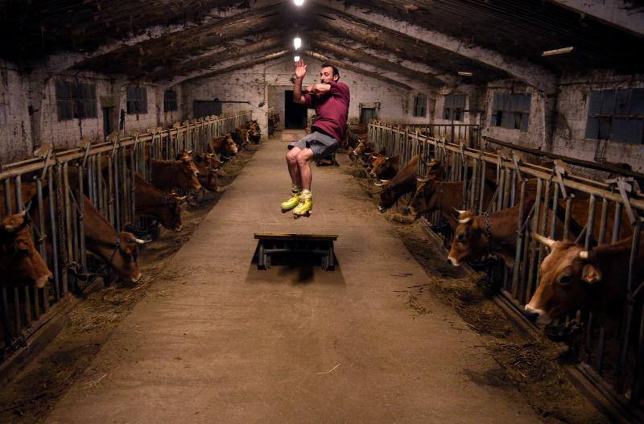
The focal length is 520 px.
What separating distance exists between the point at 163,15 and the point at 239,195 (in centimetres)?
635

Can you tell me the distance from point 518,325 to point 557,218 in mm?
1189

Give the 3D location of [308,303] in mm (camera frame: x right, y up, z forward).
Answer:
(-154, -1063, 6031)

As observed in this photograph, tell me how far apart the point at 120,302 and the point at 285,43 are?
77.6 feet

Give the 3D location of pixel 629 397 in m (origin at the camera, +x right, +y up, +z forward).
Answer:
(2.20, -1.33, 3.73)

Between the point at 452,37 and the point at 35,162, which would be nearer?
the point at 35,162

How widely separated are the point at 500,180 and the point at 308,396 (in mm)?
3865

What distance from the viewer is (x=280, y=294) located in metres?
6.32

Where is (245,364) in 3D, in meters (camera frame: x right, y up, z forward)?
(-0.67, -1.32, 4.52)

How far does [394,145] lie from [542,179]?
27.5ft

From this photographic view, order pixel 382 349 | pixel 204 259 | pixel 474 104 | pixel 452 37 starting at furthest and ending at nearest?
pixel 474 104 > pixel 452 37 > pixel 204 259 > pixel 382 349

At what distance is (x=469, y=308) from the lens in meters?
6.14

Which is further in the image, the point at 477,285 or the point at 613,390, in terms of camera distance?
the point at 477,285

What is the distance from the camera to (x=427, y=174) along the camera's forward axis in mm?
8961

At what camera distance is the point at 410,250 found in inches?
350

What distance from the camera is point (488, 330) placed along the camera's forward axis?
5527mm

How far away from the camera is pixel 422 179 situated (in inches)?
345

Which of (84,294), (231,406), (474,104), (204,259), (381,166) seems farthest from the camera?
(474,104)

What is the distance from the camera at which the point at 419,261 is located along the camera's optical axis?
830 cm

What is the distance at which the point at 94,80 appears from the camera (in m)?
18.6

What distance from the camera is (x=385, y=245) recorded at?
8570 mm

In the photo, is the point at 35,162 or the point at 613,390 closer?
the point at 613,390

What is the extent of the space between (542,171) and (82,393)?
4865 mm
